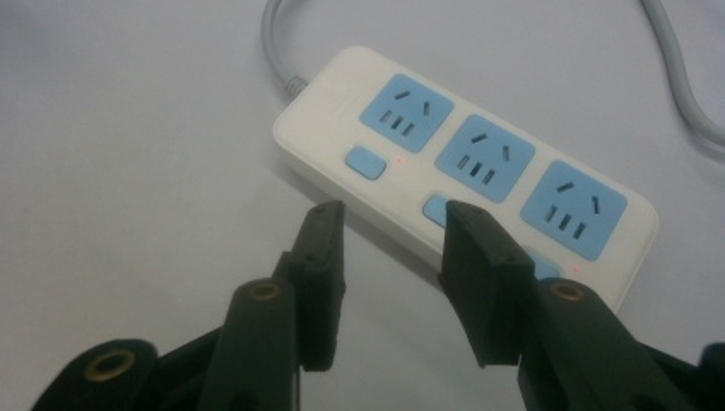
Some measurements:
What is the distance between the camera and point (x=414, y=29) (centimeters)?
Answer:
Approx. 23.5 centimeters.
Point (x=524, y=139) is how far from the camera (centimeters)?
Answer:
Approx. 16.8 centimeters.
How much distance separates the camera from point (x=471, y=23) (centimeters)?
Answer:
Approx. 23.4 centimeters.
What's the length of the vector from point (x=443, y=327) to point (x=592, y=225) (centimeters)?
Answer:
Approx. 7.7 centimeters.
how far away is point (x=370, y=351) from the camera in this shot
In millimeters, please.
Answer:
Approx. 168 millimeters.
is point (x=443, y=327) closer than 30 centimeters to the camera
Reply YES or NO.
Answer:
YES.
